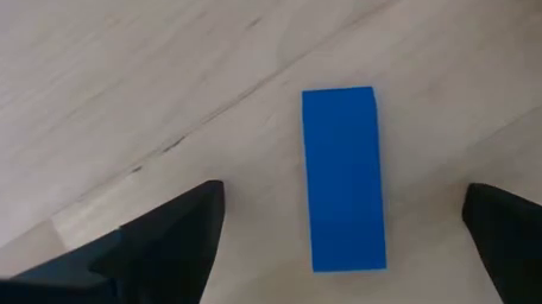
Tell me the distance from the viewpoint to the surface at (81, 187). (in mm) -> The range from the camera to the surface at (81, 187) is 125 mm.
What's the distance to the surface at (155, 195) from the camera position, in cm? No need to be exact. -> The z-distance from the camera to the surface at (155, 195) is 12 cm.
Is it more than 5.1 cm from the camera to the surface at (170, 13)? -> yes
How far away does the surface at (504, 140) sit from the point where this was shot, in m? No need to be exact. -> In this image, the depth of the surface at (504, 140) is roughly 0.10 m.
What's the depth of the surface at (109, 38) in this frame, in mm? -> From where the picture was taken, the surface at (109, 38) is about 117 mm away.
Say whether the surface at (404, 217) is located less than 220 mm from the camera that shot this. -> yes
